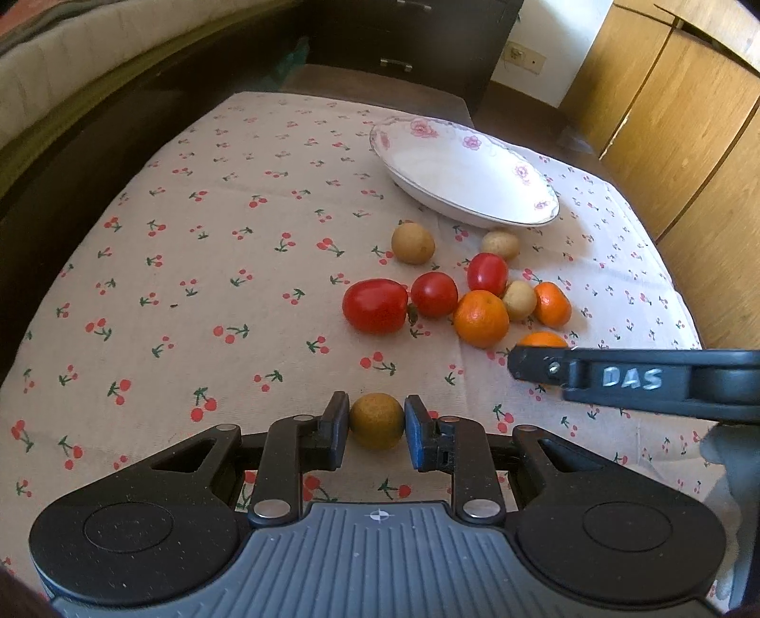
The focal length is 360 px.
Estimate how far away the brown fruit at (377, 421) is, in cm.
15.5
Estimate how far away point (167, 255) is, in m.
0.20
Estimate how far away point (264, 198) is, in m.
0.25
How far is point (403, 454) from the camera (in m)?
0.17
